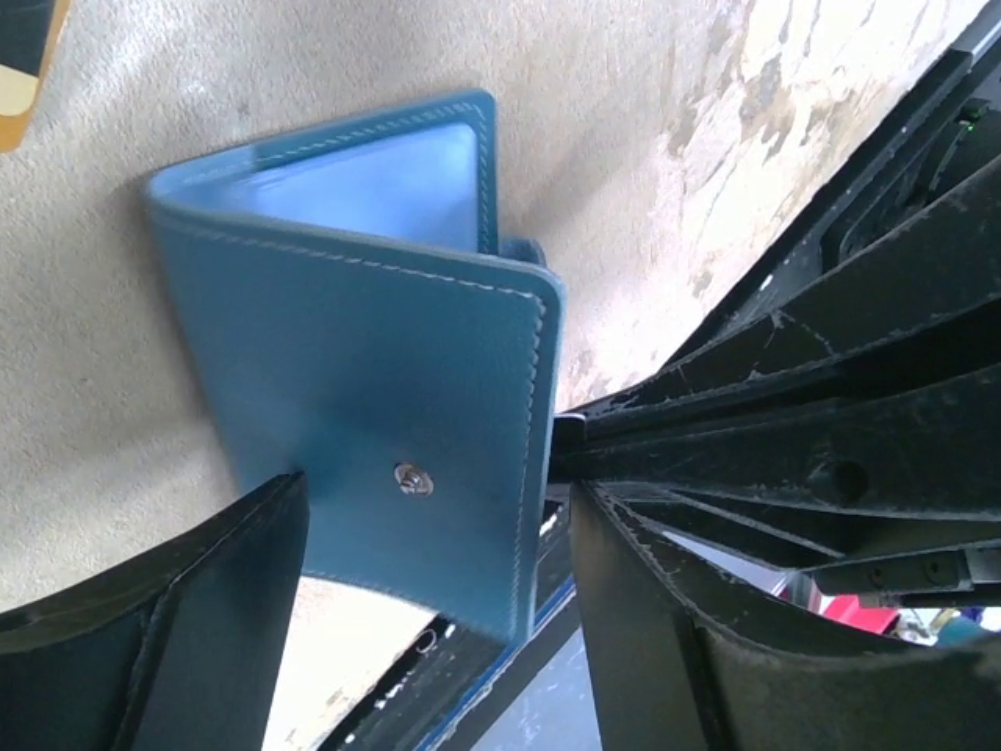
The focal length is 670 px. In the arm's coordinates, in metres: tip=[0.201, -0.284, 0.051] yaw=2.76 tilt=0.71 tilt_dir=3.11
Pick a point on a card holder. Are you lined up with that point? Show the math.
Card holder: pixel (371, 329)
Spot straight below the gripper: (435, 491)
Gap right in the picture: about -0.014 m
Gap up in the picture: about 0.047 m
Picture right, in the arm's axes = (cos(yaw), sin(yaw)) = (cos(2.76), sin(2.76)) = (-0.928, 0.372)
Picture up, in the arm's axes = (-sin(yaw), cos(yaw)) = (-0.372, -0.928)
Move = gap right * picture right + gap up * picture up = -0.014 * (-0.928, 0.372) + 0.047 * (-0.372, -0.928) = (-0.004, -0.049) m
Goal = tip + move = (0.201, -0.284) + (-0.004, -0.049) = (0.197, -0.333) m
Length of the move = sqrt((-0.004)^2 + (-0.049)^2) = 0.049 m
Lined up (within 0.02 m)? 0.049 >= 0.02, so no
